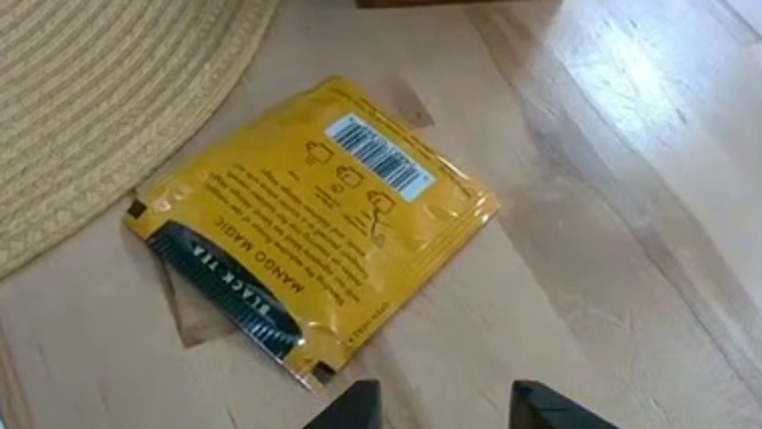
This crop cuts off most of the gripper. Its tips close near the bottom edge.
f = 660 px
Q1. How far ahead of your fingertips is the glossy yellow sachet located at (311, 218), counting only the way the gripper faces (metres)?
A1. Looks like 0.063 m.

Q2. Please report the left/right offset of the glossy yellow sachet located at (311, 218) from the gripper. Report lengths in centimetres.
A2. That's 3.2 cm to the left.

